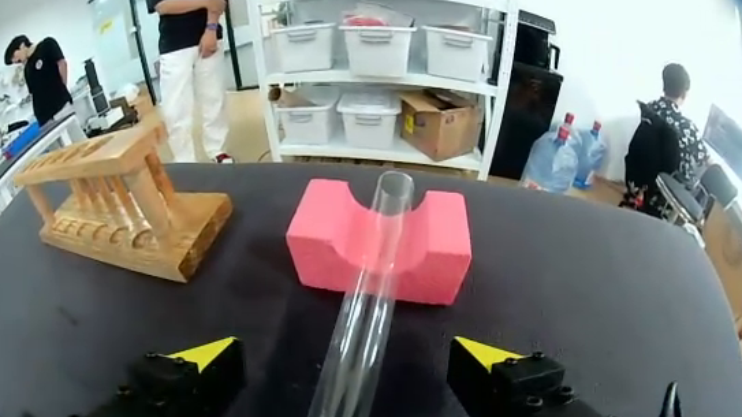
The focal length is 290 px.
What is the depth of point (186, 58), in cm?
107.0
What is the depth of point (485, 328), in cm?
12.8
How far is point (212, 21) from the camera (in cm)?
102.0
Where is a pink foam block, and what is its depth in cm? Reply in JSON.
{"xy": [440, 252], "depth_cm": 11.3}
